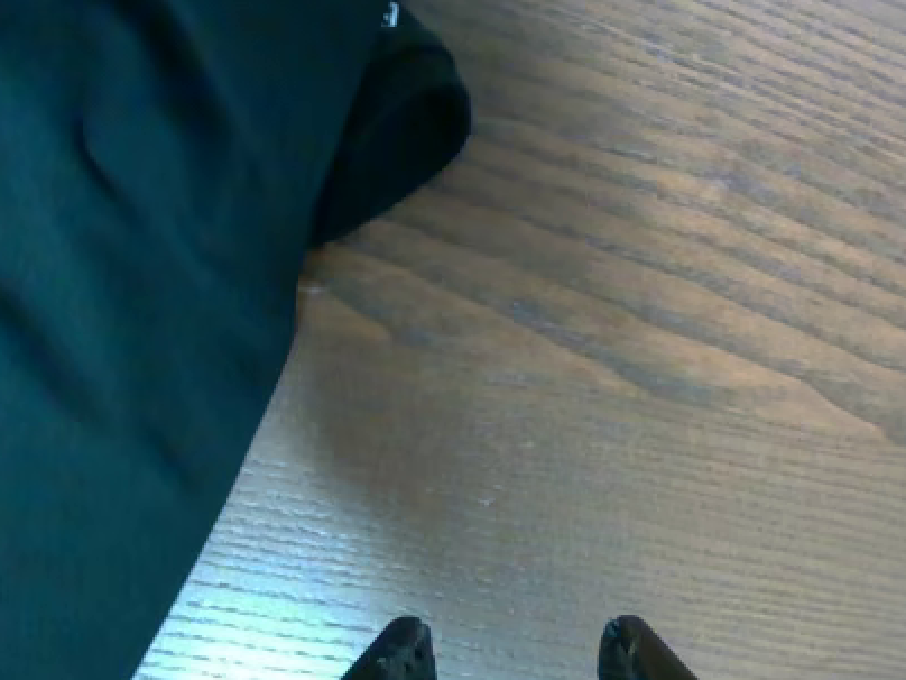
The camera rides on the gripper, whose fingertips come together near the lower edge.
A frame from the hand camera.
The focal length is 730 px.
**Question:** Do we move right or left to line up with the black garment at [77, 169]?
**Answer:** Left.

**Question:** How far is the black garment in front of your fingers, counting only the direction they point? Use m. A rough figure will do.
**Answer:** 0.10 meters.

**Question:** What vertical offset, in the gripper frame, lies between the black garment and the gripper's approach axis? Use m. A rough figure will do.
**Answer:** Up: 0.05 meters.

